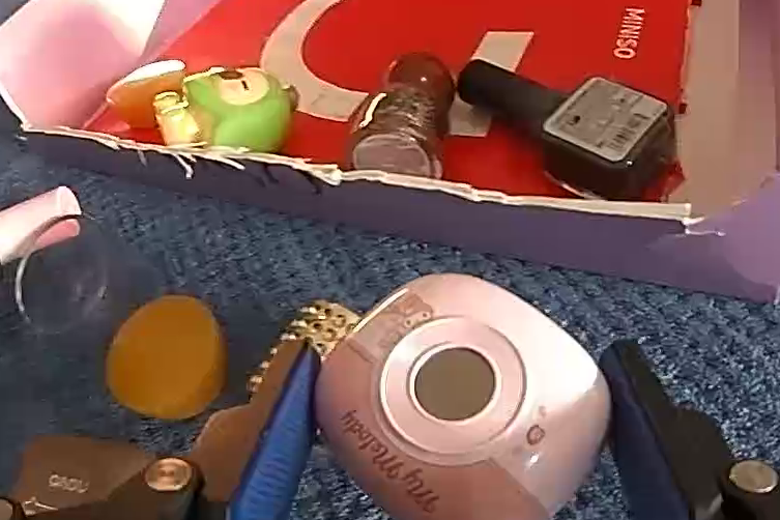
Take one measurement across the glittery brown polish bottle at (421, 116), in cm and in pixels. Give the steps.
Physical span: about 2.6 cm
Endpoints: (369, 108), (450, 122)
Apparent span = sqrt((450 - 369)^2 + (122 - 108)^2) = 82 px
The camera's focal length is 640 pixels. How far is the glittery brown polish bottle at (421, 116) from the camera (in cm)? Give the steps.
Distance = focal length * physical span / apparent span = 640 * 2.6 / 82 = 20.3 cm
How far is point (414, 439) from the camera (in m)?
0.097
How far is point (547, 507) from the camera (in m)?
0.095
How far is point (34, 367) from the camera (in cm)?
17.9
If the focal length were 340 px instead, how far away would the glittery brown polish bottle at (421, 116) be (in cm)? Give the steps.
Distance = focal length * physical span / apparent span = 340 * 2.6 / 82 = 10.8 cm
